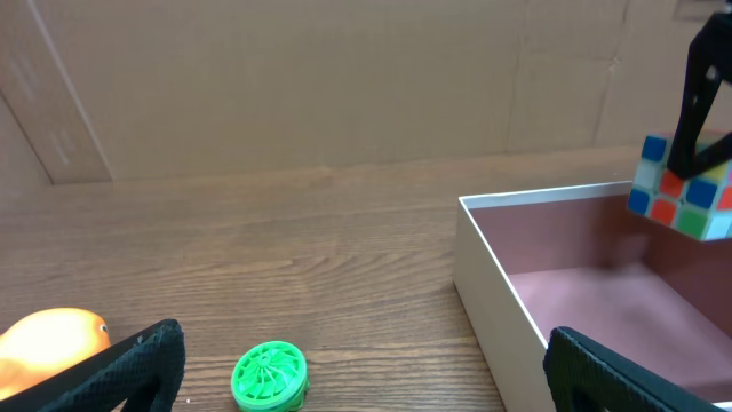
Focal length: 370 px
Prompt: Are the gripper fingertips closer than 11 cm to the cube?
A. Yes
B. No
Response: B

